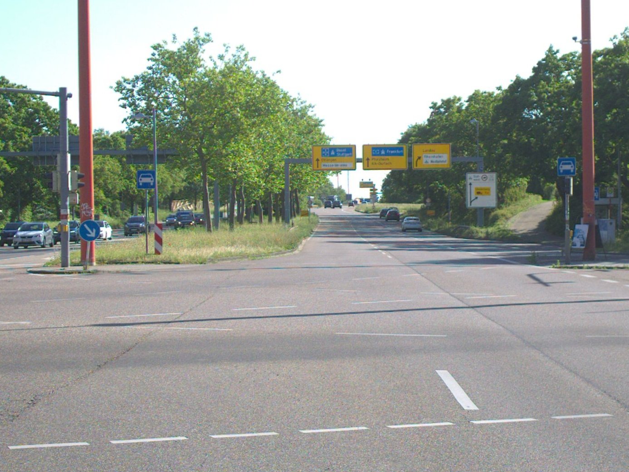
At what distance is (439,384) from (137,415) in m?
3.40

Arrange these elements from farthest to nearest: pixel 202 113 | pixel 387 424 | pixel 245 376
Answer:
pixel 202 113 > pixel 245 376 > pixel 387 424

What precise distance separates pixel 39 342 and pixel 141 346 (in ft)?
4.42

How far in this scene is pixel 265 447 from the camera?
1064 centimetres

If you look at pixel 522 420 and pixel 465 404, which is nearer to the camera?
pixel 522 420

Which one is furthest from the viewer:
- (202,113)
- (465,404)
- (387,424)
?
(202,113)

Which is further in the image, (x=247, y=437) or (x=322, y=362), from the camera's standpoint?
(x=322, y=362)

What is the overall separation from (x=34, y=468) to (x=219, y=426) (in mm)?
2165

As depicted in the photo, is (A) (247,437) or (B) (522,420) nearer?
(A) (247,437)

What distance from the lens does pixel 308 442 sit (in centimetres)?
1089

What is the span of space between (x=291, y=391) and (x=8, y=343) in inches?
236

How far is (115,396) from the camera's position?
13339 mm

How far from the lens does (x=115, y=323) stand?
22289 mm

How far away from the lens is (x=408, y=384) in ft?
47.8

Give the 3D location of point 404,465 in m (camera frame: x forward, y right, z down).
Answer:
(9.87, 0.57, 1.44)

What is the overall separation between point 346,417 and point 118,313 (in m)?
12.8

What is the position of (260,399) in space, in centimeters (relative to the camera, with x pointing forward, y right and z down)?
(1322, -46, 138)

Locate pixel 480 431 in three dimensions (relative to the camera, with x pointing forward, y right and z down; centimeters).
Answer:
(1138, 122, 142)

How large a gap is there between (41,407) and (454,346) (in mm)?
7111

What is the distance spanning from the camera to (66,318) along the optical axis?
916 inches

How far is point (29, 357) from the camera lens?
16903mm

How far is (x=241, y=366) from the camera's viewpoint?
52.4 feet

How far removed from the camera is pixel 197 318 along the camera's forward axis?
23.2 m
